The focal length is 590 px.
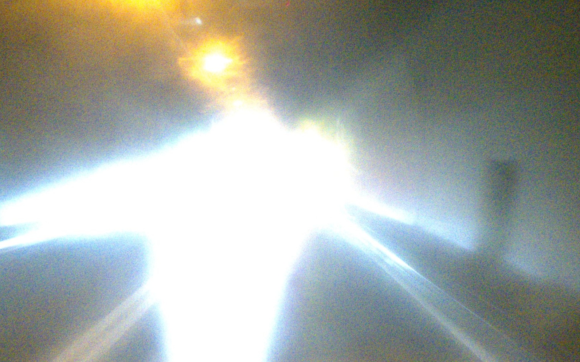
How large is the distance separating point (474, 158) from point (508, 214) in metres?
1.13

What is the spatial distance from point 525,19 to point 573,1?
123 centimetres

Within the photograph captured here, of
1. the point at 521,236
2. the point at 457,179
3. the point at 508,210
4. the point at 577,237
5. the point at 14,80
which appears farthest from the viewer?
the point at 14,80

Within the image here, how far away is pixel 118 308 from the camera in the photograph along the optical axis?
670 cm

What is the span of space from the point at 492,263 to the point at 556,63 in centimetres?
307

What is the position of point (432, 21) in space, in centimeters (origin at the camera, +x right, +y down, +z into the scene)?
(285, -304, 1167)

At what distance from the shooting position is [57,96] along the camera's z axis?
1764 cm

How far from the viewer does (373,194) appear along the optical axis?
242ft

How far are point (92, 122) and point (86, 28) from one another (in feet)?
23.0

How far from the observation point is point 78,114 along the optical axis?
1970cm

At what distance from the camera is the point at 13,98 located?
49.2ft

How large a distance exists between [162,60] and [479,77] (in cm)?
1198

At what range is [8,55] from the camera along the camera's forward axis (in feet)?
46.3

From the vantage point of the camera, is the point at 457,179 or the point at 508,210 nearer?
the point at 508,210

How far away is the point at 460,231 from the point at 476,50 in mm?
3068

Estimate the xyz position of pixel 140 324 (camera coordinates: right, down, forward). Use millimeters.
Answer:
(-1552, 1425, 6151)

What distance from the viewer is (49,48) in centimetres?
1588

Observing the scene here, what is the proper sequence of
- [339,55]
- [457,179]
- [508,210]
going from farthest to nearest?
1. [339,55]
2. [457,179]
3. [508,210]

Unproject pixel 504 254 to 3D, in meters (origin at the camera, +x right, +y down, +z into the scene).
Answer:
(3.56, 1.16, 9.78)

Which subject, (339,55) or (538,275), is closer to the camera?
(538,275)

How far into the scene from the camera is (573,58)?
7.14m

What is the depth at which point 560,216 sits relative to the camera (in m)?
7.45

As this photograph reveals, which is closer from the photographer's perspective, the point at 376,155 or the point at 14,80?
the point at 14,80
